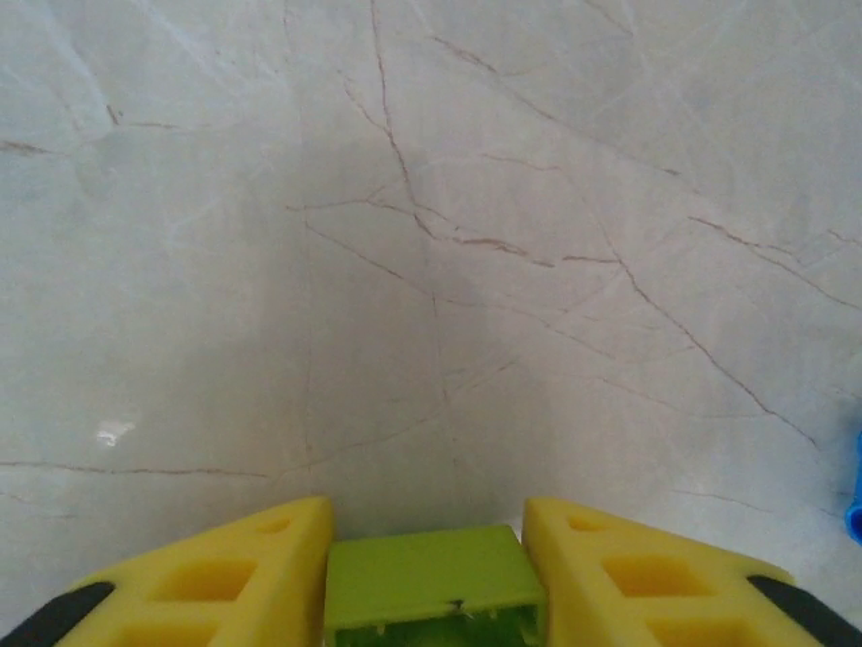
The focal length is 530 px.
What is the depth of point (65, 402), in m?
0.082
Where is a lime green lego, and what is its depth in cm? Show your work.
Position in the image: (428, 578)
Opposite edges: (326, 585), (540, 585)
Size in pixels = 540 - 326 = 214 px
Physical size ≈ 3.1 cm
Depth = focal length · physical size / size in pixels = 530 · 3.1 / 214 = 7.7 cm
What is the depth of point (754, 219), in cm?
9.4
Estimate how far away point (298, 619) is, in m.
0.071
